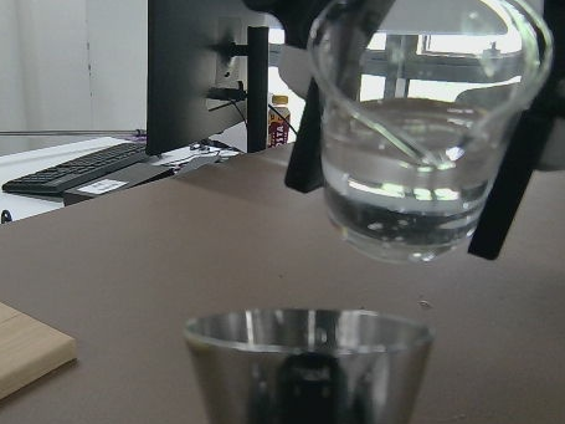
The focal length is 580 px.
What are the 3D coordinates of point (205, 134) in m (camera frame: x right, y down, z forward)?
(-0.147, -0.147, 1.098)

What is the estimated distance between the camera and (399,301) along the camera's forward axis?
1.820ft

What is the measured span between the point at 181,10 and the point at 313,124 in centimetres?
82.1

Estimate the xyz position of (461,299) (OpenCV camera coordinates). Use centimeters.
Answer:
(17.2, 8.4, 56.8)

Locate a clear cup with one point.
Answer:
(425, 107)

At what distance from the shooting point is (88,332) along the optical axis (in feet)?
1.53

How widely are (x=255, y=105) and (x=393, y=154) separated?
1.02 meters

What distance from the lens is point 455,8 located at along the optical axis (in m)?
0.13

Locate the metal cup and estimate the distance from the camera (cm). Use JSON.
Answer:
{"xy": [307, 399], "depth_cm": 13.1}

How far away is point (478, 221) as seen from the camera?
16.9cm

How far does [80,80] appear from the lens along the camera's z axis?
7.553 feet

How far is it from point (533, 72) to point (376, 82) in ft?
0.11

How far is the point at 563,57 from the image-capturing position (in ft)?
0.48

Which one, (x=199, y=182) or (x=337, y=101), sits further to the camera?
(x=199, y=182)

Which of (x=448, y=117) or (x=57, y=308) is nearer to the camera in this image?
(x=448, y=117)

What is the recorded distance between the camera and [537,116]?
0.16m

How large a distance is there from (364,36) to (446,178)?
3.9 centimetres

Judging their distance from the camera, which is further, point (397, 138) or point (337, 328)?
point (337, 328)

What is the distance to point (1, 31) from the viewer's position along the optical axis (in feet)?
7.76
